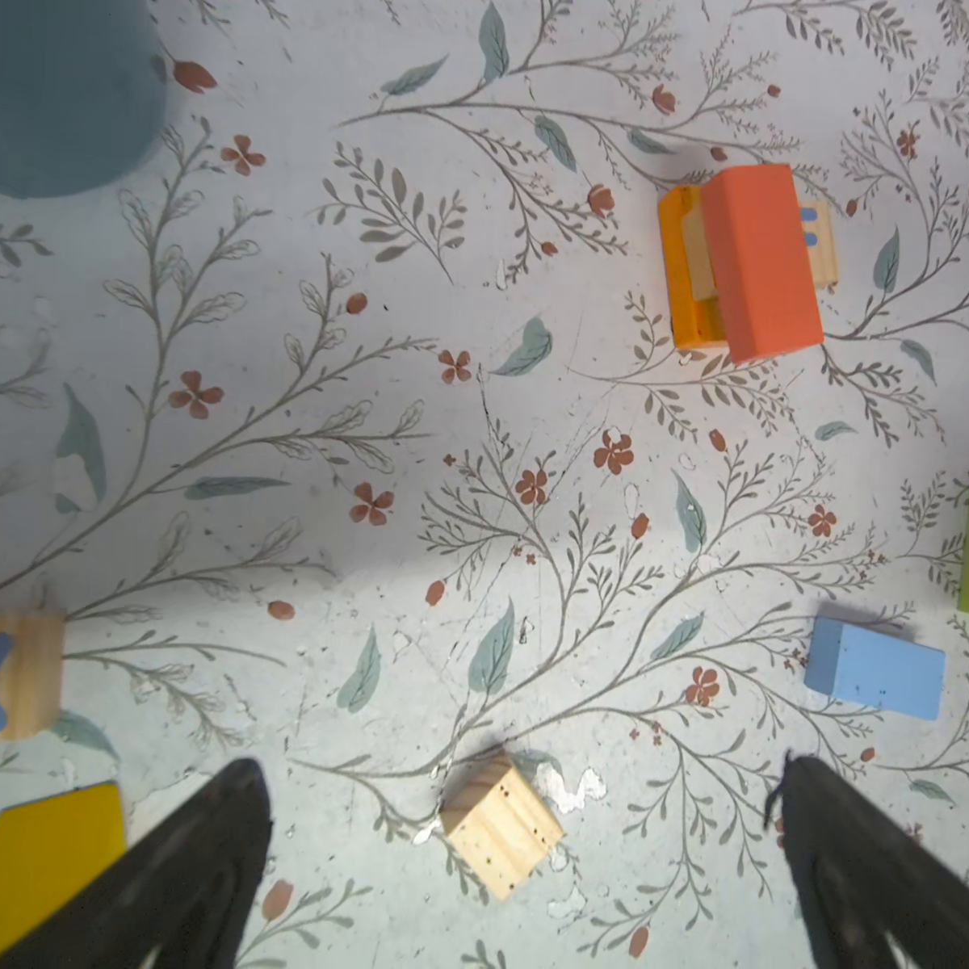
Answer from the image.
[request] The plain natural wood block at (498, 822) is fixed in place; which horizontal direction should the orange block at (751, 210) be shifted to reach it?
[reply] left
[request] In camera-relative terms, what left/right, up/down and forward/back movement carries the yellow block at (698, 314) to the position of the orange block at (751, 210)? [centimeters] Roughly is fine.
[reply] right by 1, up by 3, back by 3
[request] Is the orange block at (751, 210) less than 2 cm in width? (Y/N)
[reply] N
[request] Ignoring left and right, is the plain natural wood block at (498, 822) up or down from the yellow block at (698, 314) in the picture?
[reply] down
